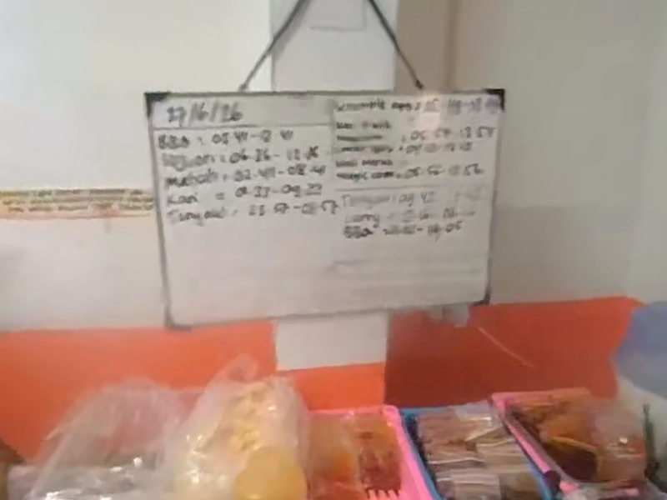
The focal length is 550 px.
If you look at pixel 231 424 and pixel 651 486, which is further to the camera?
pixel 231 424

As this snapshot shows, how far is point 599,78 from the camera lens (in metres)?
0.909

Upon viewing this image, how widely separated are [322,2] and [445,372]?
76.4cm

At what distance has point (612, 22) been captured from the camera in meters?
0.876

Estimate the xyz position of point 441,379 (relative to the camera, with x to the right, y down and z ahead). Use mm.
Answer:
(231, 277, 1170)

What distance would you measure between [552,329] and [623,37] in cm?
54.9

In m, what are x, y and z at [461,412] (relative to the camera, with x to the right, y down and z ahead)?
(0.238, 0.301, 1.018)

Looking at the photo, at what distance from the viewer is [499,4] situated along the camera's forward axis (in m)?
1.015

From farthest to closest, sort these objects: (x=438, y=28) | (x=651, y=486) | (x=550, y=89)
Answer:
(x=438, y=28), (x=550, y=89), (x=651, y=486)

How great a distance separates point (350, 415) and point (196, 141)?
553mm

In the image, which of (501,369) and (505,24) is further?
(501,369)

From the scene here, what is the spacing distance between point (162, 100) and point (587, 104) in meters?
0.700

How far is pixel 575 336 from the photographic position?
108.7cm

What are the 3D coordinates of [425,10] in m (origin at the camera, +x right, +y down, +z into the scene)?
(0.182, -0.475, 1.085)

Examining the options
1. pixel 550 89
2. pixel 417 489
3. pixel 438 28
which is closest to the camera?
pixel 417 489

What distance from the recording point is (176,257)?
896 millimetres

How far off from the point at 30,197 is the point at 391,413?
2.616 feet

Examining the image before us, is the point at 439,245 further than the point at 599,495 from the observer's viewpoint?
Yes

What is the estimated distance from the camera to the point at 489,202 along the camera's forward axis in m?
0.992

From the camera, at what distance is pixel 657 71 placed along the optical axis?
3.645 ft

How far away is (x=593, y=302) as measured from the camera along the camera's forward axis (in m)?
1.070

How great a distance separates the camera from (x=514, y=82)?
1.010 metres

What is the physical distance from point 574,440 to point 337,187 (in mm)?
586
